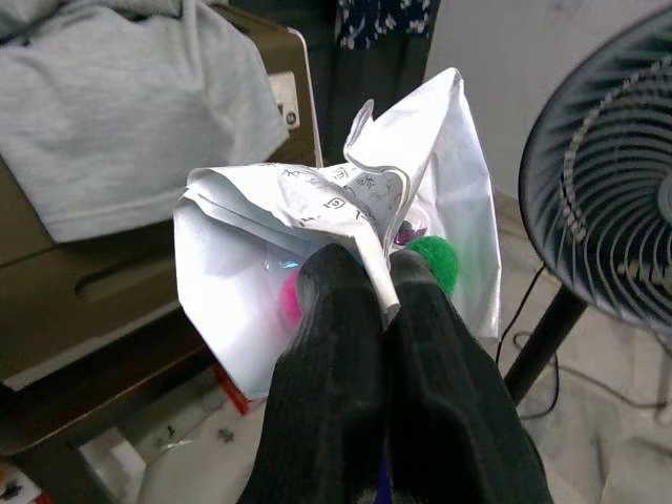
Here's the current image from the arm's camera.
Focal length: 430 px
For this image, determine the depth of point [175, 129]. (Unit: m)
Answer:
0.288 meters
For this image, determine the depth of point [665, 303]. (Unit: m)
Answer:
0.352 meters
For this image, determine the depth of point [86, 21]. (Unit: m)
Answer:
0.280 meters
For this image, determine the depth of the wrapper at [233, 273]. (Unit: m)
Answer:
0.120 meters
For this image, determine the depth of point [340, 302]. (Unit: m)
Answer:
0.068 meters
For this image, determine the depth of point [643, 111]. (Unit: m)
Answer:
0.312 meters
